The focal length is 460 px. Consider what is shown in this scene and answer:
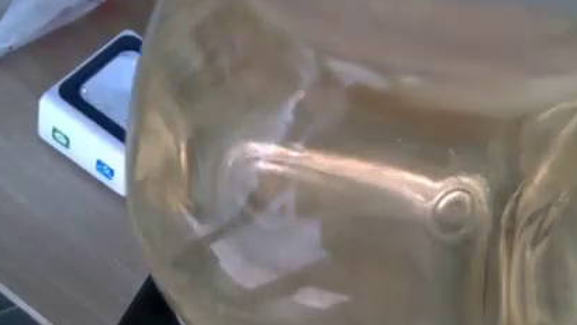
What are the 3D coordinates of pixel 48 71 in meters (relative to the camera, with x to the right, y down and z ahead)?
(-0.229, -0.087, 0.461)

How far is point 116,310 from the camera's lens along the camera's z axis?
0.376 m

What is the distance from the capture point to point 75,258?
0.385 m

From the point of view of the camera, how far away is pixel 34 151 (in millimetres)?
416

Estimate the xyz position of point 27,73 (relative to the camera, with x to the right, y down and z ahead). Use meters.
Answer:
(-0.244, -0.083, 0.452)

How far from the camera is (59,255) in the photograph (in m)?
0.382

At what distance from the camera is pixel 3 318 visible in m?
0.932

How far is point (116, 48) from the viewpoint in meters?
0.423

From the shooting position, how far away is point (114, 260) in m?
0.395

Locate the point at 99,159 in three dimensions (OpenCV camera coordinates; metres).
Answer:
(-0.158, -0.002, 0.398)

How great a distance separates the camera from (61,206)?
40.1 cm

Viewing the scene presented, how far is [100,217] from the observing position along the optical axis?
408mm
